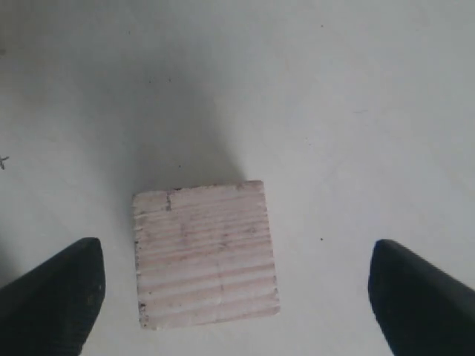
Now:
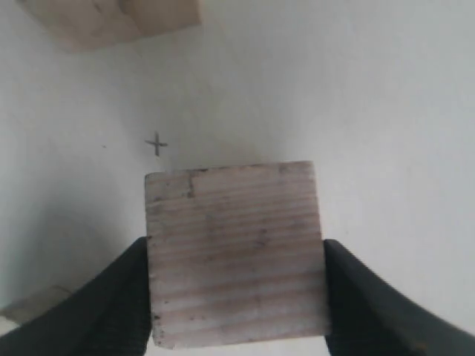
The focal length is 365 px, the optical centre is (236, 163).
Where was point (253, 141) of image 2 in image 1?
[76, 127]
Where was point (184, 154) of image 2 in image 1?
[22, 161]
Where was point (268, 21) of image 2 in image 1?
[51, 26]
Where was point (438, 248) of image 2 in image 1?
[256, 150]
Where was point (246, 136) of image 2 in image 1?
[68, 126]
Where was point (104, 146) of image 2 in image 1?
out of view
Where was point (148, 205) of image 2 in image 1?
moved
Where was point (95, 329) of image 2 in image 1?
on the gripper
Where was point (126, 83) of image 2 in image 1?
out of view
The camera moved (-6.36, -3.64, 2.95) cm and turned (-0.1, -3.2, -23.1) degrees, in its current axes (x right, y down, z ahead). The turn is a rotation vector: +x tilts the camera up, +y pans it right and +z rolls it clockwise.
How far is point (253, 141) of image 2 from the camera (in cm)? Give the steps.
Match in image 1: (76, 127)
Lens distortion: small
With the camera's turn undone = (76, 127) rotated by (0.1, 3.2, 23.1) degrees = (125, 72)
Parallax in x = 125 - 253 = -128 px
Pixels from centre = 125 - 236 = -111 px
Depth = (focal length × move right - pixels from centre × move ahead) / parallax = (365 × (-6.36) - (-111) × 2.95) / (-128) = (-2321.4 - (-327.45)) / (-128) = -1993.95 / (-128) = 15.6 cm
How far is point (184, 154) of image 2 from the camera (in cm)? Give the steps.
Match in image 1: (22, 161)
Lens distortion: small
With the camera's turn undone = (22, 161) rotated by (0.1, 3.2, 23.1) degrees = (65, 83)
Parallax in x = 65 - 184 = -119 px
Pixels from centre = 65 - 236 = -171 px
Depth = (focal length × move right - pixels from centre × move ahead) / parallax = (365 × (-6.36) - (-171) × 2.95) / (-119) = (-2321.4 - (-504.45)) / (-119) = -1816.95 / (-119) = 15.3 cm
